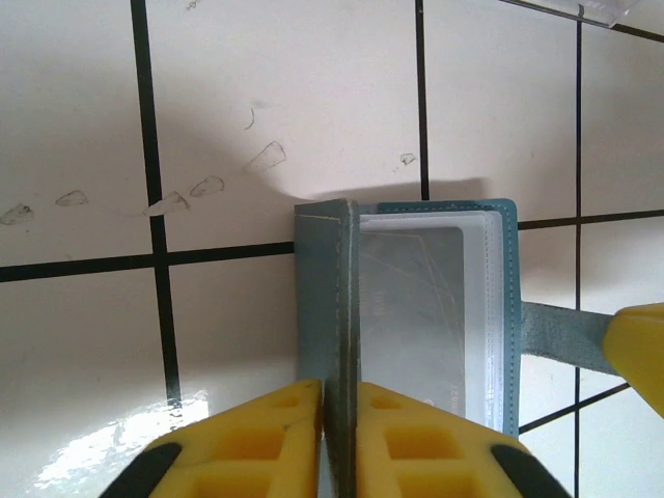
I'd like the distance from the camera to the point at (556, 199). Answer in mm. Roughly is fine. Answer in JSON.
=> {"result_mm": 201}
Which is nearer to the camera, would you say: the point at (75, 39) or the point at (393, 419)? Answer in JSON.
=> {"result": "point at (393, 419)"}
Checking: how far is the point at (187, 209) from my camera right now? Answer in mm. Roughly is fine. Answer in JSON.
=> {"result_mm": 123}
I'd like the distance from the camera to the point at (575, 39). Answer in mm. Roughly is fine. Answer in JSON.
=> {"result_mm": 200}
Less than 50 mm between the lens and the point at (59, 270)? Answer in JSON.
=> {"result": false}
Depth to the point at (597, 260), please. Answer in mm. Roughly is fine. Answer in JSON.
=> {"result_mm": 219}
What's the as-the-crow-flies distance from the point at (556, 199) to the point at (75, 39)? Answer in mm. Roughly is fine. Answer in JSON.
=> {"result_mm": 204}
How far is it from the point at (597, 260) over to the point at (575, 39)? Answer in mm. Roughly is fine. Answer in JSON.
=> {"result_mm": 113}
